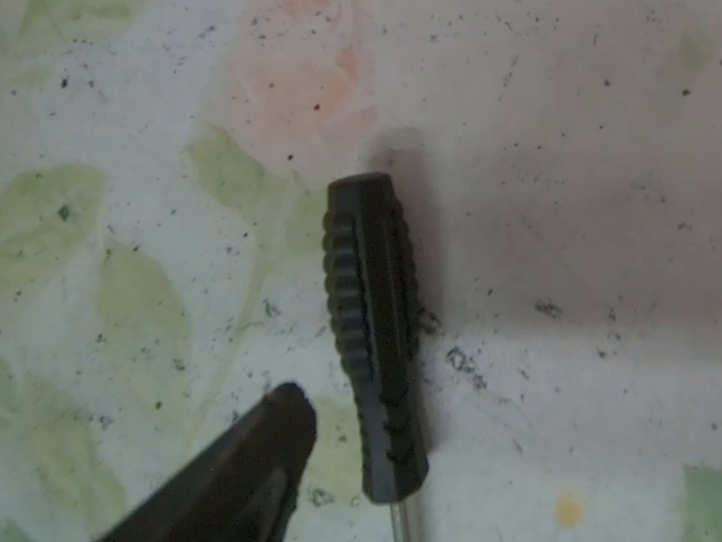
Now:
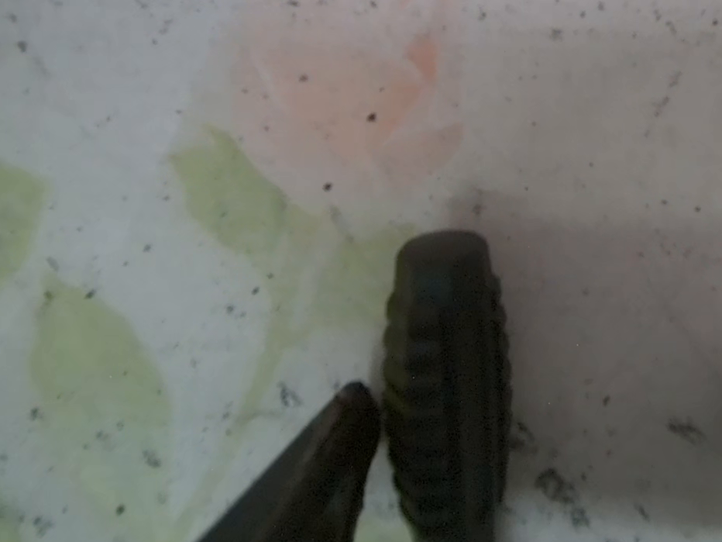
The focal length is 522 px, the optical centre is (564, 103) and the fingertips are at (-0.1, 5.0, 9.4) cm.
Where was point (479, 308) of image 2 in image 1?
[379, 215]
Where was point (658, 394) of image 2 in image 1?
[526, 283]
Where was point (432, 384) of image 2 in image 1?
[351, 272]
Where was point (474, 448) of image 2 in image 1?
[384, 315]
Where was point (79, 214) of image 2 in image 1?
[128, 193]
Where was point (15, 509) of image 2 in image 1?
[86, 411]
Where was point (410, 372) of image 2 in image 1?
[336, 266]
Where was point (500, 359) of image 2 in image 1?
[400, 254]
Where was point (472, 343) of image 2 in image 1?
[376, 241]
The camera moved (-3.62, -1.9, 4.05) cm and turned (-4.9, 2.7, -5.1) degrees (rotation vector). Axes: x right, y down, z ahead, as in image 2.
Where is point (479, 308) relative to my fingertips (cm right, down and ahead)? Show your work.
Same point in image 1: (379, 215)
Lens distortion: small
Corrected for the turn = (379, 215) rotated by (4.9, -2.7, 5.1) degrees = (346, 153)
Parallax in y = 153 - 308 = -155 px
Pixels from centre = 153 - 103 = 50 px
Depth = (focal length * move down - pixels from centre * move ahead) / parallax = (522 * (-1.9) - 50 * 4.05) / (-155) = (-991.8 - 202.5) / (-155) = -1194.3 / (-155) = 7.7 cm
Right of the camera ≈ -1.3 cm
Down from the camera ≈ 2.8 cm
Offset = (right, down, depth) - fingertips = (-1.3, 2.8, 7.7) - (-0.1, 5.0, 9.4) = (-1.2, -2.2, -1.7) cm
Would the fingertips close on that exact spot? no
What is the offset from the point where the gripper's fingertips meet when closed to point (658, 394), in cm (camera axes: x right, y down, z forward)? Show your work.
Same point in image 1: (526, 283)
Lens distortion: small
Corrected for the turn = (526, 283) rotated by (4.9, -2.7, 5.1) degrees = (489, 230)
Parallax in x = 489 - 658 = -169 px
Pixels from centre = 489 - 564 = -75 px
Depth = (focal length * move right - pixels from centre * move ahead) / parallax = (522 * (-3.62) - (-75) * 4.05) / (-169) = (-1889.64 - (-303.75)) / (-169) = -1585.89 / (-169) = 9.4 cm
Right of the camera ≈ 1.7 cm
Down from the camera ≈ 4.9 cm
Offset = (right, down, depth) - fingertips = (1.7, 4.9, 9.4) - (-0.1, 5.0, 9.4) = (1.8, -0.1, 0.0) cm
Would the fingertips close on that exact spot? yes
